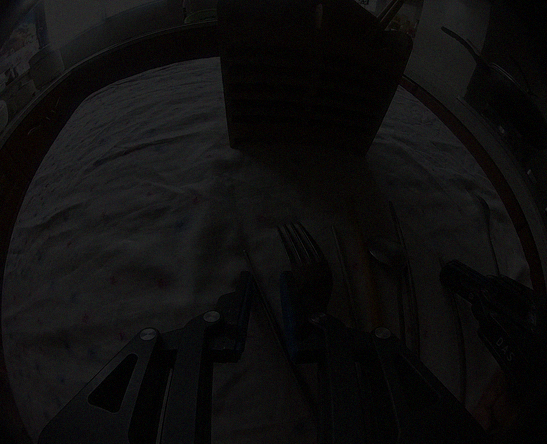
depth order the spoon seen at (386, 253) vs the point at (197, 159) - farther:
point at (197, 159)
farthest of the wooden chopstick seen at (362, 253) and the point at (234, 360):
wooden chopstick seen at (362, 253)
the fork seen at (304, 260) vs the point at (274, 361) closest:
point at (274, 361)
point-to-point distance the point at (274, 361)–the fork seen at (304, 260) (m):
0.065
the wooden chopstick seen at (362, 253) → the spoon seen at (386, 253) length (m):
0.020
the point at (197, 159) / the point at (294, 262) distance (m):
0.123
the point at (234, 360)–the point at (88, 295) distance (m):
0.127
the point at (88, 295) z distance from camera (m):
0.110
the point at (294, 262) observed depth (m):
0.129
